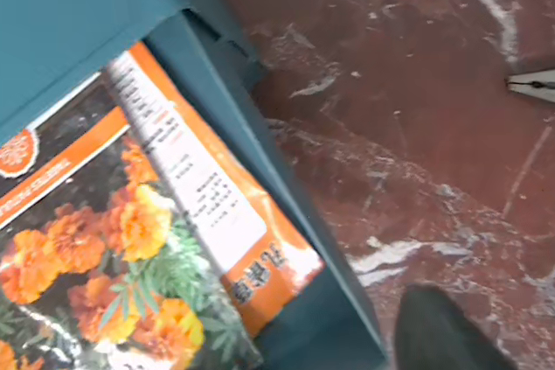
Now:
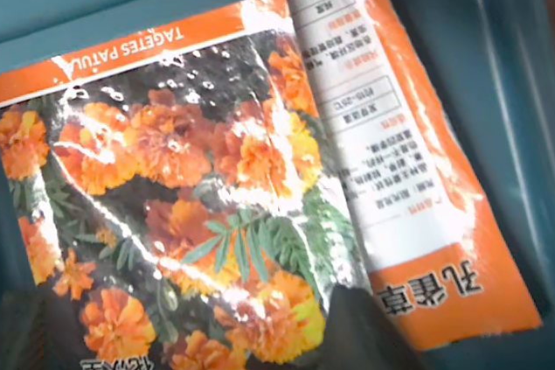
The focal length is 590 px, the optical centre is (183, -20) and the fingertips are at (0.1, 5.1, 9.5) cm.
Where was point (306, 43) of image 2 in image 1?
[142, 137]
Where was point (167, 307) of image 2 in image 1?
out of view
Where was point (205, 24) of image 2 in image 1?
[80, 149]
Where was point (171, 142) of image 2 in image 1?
[77, 239]
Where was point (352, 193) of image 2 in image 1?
[194, 225]
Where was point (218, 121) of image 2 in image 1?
[103, 211]
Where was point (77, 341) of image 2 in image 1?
out of view
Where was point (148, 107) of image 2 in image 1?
[57, 220]
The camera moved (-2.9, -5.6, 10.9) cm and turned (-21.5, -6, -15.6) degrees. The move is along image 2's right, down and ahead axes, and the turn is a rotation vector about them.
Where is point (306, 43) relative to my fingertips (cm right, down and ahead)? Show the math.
Match in image 1: (142, 137)
Lens distortion: small, but non-square pixels can throw off triangulation
Depth ≈ 17.3 cm
Right of the camera = (x - centre x) * depth / focal length = (306 - 183) * 17.3 / 590 = 3.6 cm
Down from the camera = (y - centre y) * depth / focal length = (43 - (-20)) * 17.3 / 590 = 1.8 cm
From the fingertips = (right, down, depth) - fingertips = (3.6, 1.8, 17.3) - (0.1, 5.1, 9.5) = (3.5, -3.3, 7.8) cm
Between the fingers? no
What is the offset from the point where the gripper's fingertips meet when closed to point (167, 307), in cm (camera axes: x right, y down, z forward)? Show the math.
Match in image 1: out of view, so can't triangulate
Depth ≈ 18.9 cm
Right of the camera ≈ -0.5 cm
Down from the camera ≈ 9.8 cm
From the fingertips = (right, down, depth) - fingertips = (-0.5, 9.8, 18.9) - (0.1, 5.1, 9.5) = (-0.6, 4.7, 9.4) cm
Between the fingers? no
